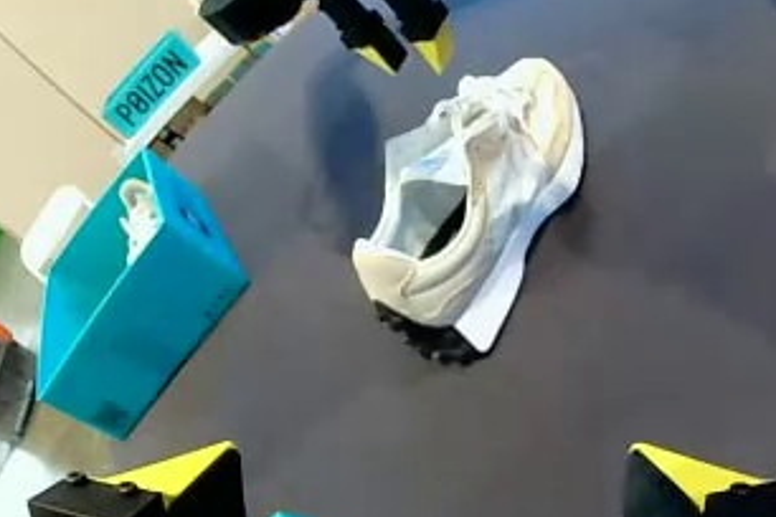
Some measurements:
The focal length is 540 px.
<question>How should the shoe at pixel (488, 168) be displaced, using the camera's left/right, up/down and forward/back directions, so that it sits where the box at pixel (122, 325) is? Give it in mm. Use signs: + is right and up and forward.</question>
<answer>-408, -147, 175</answer>
<question>Looking at the gripper camera image, is the shoe wider than 76 mm? (Y/N)</question>
<answer>Y.</answer>
